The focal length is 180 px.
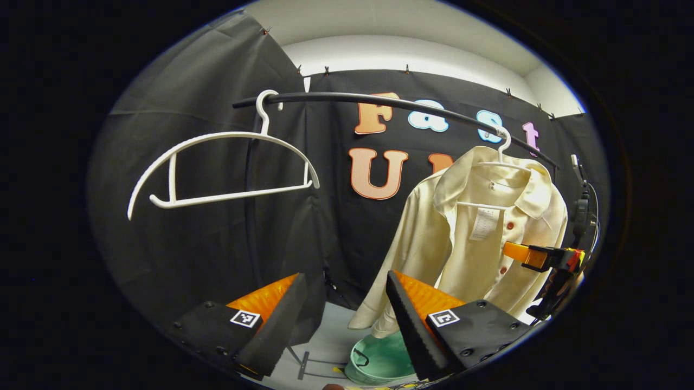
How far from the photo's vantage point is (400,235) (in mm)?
414

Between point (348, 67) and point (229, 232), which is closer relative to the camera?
point (229, 232)

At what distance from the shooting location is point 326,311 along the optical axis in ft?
3.793

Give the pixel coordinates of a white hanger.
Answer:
(501,149)

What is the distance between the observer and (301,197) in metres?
1.056

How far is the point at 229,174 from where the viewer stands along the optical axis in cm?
53.1

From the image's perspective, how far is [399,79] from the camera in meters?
0.891

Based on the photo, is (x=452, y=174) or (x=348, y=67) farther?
(x=348, y=67)

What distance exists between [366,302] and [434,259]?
0.268 m

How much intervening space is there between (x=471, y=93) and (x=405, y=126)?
622 millimetres

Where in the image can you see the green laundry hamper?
(379, 360)

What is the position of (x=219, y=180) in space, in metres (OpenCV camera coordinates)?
(-0.450, -0.065, 0.485)

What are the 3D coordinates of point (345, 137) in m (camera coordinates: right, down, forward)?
(-0.015, -0.424, 1.038)

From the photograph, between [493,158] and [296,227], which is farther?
[296,227]

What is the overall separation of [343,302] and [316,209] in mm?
988

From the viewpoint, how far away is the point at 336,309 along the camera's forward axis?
118.7cm

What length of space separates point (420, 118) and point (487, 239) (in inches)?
34.74

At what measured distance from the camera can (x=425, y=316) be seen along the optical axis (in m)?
0.067

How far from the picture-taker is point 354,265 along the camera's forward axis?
46.75 inches
